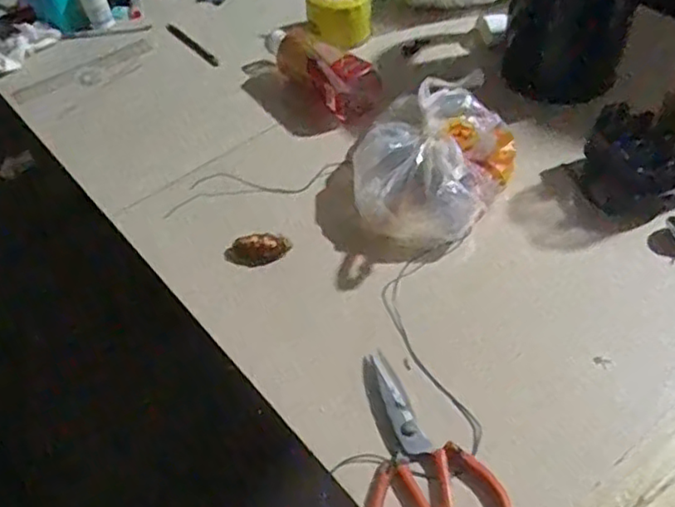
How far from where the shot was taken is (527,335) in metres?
0.612

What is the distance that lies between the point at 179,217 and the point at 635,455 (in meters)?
0.511

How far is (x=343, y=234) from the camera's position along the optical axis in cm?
69.9

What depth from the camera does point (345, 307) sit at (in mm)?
653

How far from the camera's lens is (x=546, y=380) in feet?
1.904

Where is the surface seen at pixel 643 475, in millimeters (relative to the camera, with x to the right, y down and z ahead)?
(241, 175, 521)

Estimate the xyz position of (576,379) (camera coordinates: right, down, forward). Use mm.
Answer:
(209, 110, 580)

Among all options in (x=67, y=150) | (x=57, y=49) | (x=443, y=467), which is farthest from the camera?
(x=57, y=49)

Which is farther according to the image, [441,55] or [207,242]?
[441,55]

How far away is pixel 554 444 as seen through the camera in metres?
0.545

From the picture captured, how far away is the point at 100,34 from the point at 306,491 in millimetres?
751

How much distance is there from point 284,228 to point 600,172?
34.3 cm

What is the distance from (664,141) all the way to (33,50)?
84.3 cm

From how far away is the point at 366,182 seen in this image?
0.701 metres

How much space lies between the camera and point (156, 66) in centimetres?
95.1

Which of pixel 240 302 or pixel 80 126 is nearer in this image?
pixel 240 302

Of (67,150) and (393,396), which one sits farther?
(67,150)

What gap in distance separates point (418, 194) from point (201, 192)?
252mm

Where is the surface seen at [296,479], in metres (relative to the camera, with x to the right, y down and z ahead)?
(-0.034, 0.189, 0.551)

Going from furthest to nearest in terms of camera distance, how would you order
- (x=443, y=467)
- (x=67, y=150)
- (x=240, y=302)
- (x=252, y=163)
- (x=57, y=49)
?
(x=57, y=49) → (x=67, y=150) → (x=252, y=163) → (x=240, y=302) → (x=443, y=467)

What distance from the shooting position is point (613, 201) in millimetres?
693

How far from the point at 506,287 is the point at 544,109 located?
0.907 ft

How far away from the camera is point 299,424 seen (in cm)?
57.4
